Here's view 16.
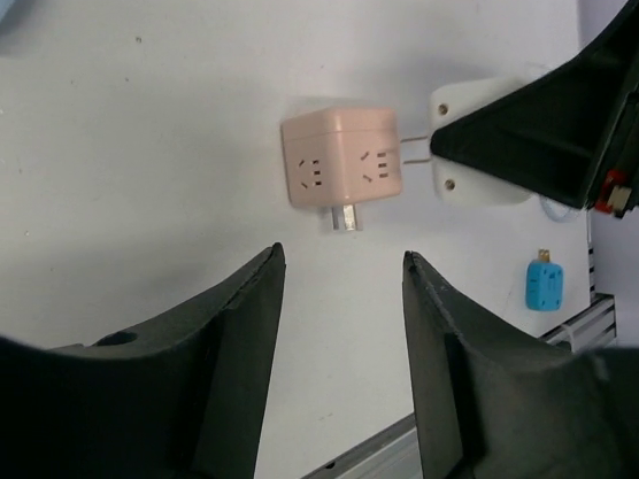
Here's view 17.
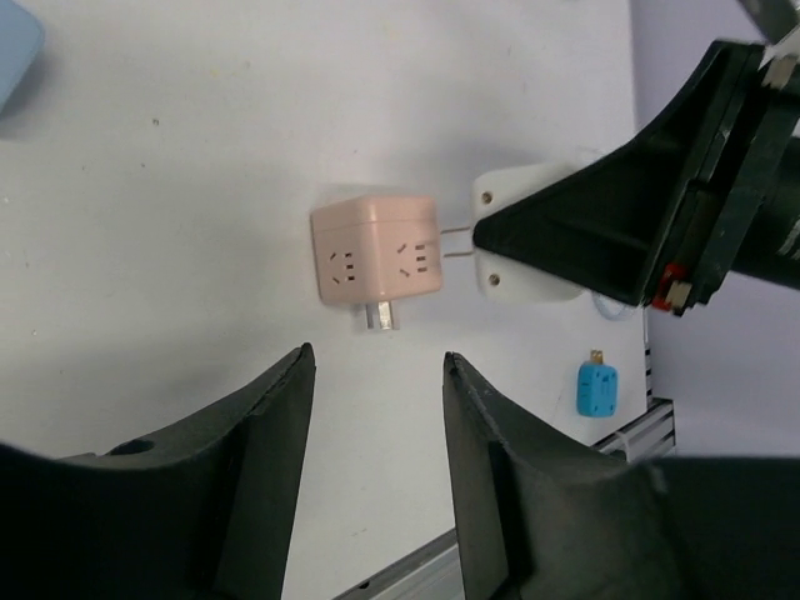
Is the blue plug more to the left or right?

right

